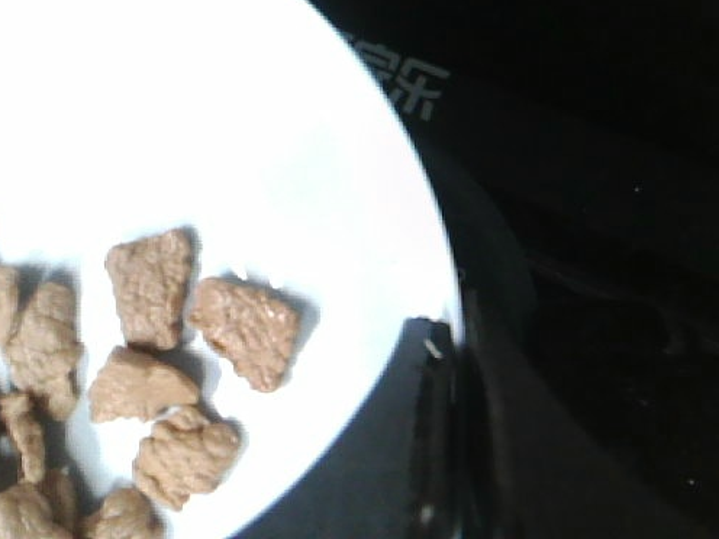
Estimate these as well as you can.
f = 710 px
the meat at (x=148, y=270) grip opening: 16 millimeters.
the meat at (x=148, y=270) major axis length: 24 millimeters.
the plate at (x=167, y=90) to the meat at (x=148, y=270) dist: 40 millimeters.
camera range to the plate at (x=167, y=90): 151 millimeters.
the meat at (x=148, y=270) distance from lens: 157 millimeters.
